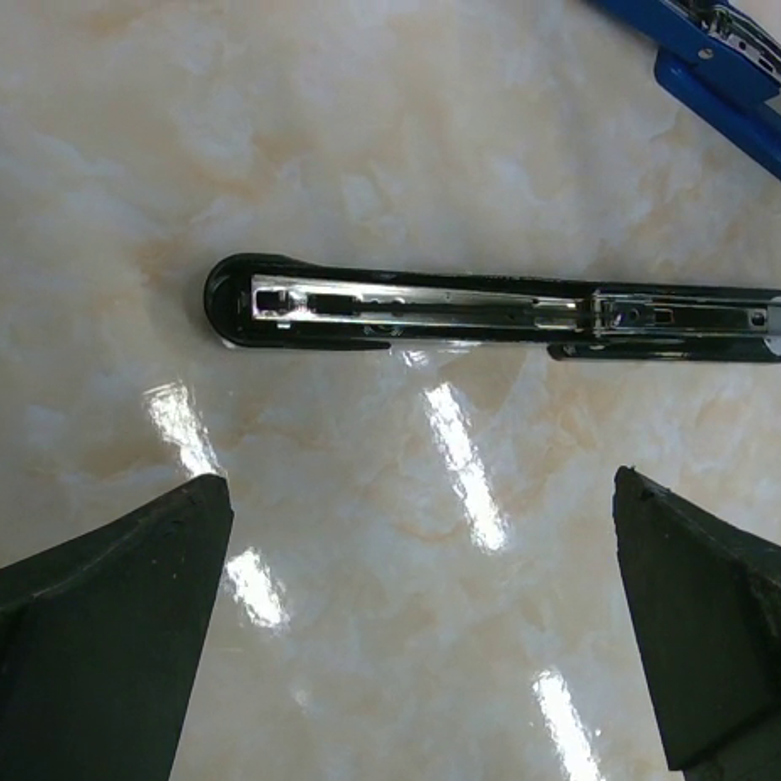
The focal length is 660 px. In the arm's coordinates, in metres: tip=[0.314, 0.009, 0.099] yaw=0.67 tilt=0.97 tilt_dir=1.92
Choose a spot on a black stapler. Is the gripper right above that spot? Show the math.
Black stapler: at (508, 314)
Going straight down, the gripper lands at: (317, 469)
Gap right in the picture ~ 0.062 m
Gap up in the picture ~ 0.054 m
Picture right, in the arm's axes = (cos(yaw), sin(yaw)) = (cos(0.67), sin(0.67)) = (0.784, 0.621)
Picture up, in the arm's axes = (-sin(yaw), cos(yaw)) = (-0.621, 0.784)
Move = gap right * picture right + gap up * picture up = 0.062 * (0.784, 0.621) + 0.054 * (-0.621, 0.784) = (0.015, 0.081) m
Goal = tip + move = (0.314, 0.009) + (0.015, 0.081) = (0.329, 0.090) m
Length of the move = sqrt(0.015**2 + 0.081**2) = 0.082 m
Lined up (within 0.02 m)? 0.082 >= 0.02, so no
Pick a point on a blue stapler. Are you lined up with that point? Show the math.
Blue stapler: at (761, 103)
Going straight down, the gripper lands at: (317, 469)
Gap right in the picture ~ 0.203 m
Gap up in the picture ~ 0.162 m
Picture right, in the arm's axes = (cos(yaw), sin(yaw)) = (cos(0.67), sin(0.67)) = (0.784, 0.621)
Picture up, in the arm's axes = (-sin(yaw), cos(yaw)) = (-0.621, 0.784)
Move = gap right * picture right + gap up * picture up = 0.203 * (0.784, 0.621) + 0.162 * (-0.621, 0.784) = (0.059, 0.253) m
Goal = tip + move = (0.314, 0.009) + (0.059, 0.253) = (0.373, 0.262) m
Length of the move = sqrt(0.059**2 + 0.253**2) = 0.260 m
Lined up (within 0.02 m)? 0.260 >= 0.02, so no
